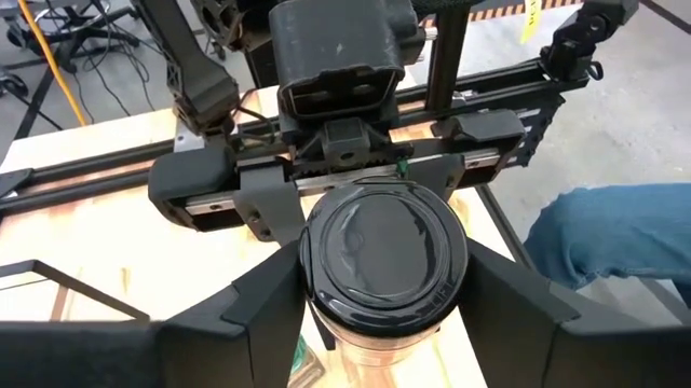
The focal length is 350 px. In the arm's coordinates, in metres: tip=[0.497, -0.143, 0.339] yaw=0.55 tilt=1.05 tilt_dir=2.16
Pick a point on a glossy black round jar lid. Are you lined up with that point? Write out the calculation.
Glossy black round jar lid: pixel (382, 241)
Where the gripper would land if it went straight down: (380, 258)
Gap right in the picture ~ -0.001 m
Gap up in the picture ~ -0.009 m (measured parallel to the ground, though from here the point appears above the landing spot)
Picture right, in the arm's axes = (cos(yaw), sin(yaw)) = (cos(0.55), sin(0.55)) = (0.853, 0.523)
Picture up, in the arm's axes = (-sin(yaw), cos(yaw)) = (-0.523, 0.853)
Move = gap right * picture right + gap up * picture up = -0.001 * (0.853, 0.523) + (-0.009) * (-0.523, 0.853) = (0.004, -0.008) m
Goal = tip + move = (0.497, -0.143) + (0.004, -0.008) = (0.501, -0.151) m
Length of the move = sqrt(0.004**2 + (-0.008)**2) = 0.009 m
Lined up (within 0.02 m)? 0.009 < 0.02, so yes
